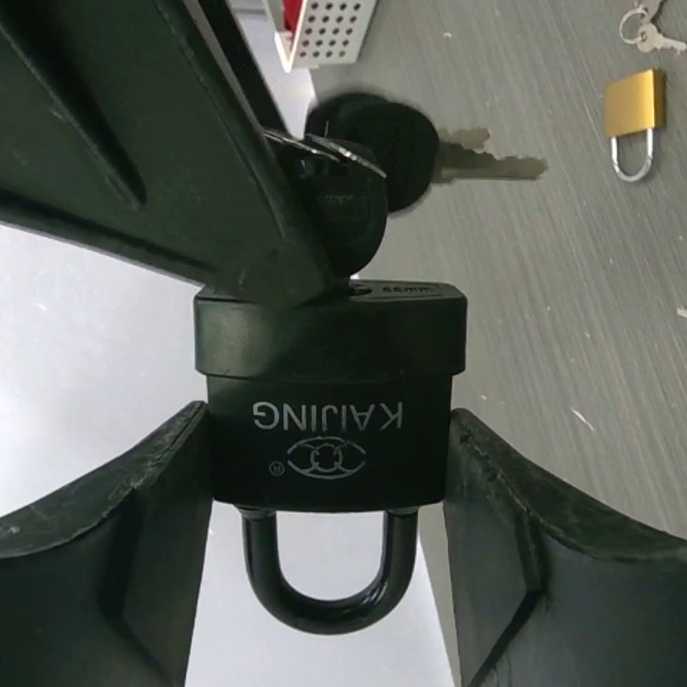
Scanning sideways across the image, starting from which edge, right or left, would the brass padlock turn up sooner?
right
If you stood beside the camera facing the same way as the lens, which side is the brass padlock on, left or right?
right
